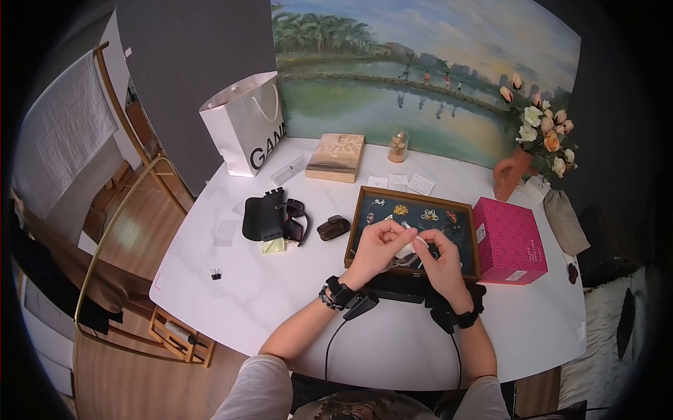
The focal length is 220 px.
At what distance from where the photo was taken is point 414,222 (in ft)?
1.934

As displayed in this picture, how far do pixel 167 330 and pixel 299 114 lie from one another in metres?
1.426

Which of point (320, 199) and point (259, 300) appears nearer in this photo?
point (259, 300)

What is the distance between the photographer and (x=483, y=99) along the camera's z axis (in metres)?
0.560

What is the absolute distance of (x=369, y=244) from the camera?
36.1 centimetres

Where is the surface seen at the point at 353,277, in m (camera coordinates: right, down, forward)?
(0.024, 0.098, 0.355)

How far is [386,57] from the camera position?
0.561m

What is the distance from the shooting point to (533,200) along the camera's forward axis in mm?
649

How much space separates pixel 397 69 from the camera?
581mm

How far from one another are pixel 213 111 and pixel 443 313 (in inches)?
32.57

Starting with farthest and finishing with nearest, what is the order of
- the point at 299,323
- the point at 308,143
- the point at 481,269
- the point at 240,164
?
the point at 308,143 > the point at 240,164 > the point at 481,269 > the point at 299,323

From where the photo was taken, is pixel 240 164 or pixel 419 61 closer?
pixel 419 61

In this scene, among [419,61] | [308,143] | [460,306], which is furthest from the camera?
[308,143]

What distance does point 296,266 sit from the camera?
541mm

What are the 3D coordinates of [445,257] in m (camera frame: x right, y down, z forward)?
(0.178, 0.062, 0.324)

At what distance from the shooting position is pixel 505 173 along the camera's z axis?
605 mm

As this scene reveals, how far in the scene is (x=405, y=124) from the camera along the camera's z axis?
0.746 m

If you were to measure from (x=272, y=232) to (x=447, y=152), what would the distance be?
741 mm

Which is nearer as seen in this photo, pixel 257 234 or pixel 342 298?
pixel 342 298

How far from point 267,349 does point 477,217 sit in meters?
0.632

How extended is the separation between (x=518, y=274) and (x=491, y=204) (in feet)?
0.714

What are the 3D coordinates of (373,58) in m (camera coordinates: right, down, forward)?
(0.119, -0.553, 0.574)

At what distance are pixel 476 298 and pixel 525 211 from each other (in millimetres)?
330
